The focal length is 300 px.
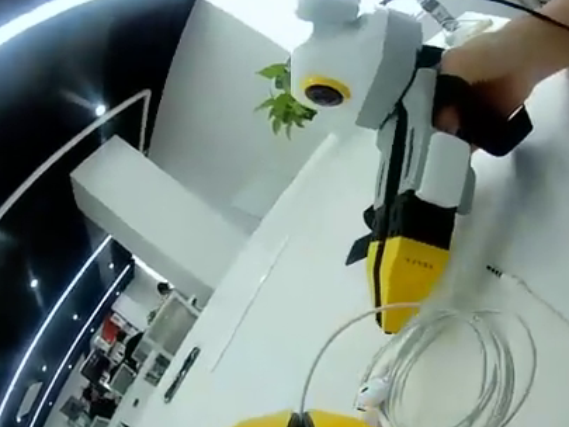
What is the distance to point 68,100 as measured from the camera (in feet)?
6.498

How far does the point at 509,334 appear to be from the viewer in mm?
91

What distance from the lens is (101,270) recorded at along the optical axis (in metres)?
4.249

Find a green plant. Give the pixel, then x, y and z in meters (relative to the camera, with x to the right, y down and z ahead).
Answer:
[283,99], at (-0.006, -0.378, 0.924)

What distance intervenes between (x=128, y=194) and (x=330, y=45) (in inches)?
112.85

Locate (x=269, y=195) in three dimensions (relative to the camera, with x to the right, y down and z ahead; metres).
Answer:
(-0.081, -0.094, 1.574)

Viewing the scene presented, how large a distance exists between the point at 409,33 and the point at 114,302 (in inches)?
211.17

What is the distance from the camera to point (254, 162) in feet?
10.040

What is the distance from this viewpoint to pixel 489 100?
0.130 meters

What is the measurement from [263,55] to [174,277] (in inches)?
86.12

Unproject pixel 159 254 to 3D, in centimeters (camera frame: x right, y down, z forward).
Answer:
(-115.3, 34.4, 254.7)

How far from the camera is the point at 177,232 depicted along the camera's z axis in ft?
8.627

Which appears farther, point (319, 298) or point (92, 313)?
point (92, 313)

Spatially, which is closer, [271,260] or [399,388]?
[399,388]

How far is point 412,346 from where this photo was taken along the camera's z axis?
133mm

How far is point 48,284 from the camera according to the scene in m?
3.188

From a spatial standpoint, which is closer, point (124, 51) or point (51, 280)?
point (124, 51)

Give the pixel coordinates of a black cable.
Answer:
(527, 13)

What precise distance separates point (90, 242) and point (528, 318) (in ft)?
15.521

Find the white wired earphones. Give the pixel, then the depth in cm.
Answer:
[455,389], 9.3 cm
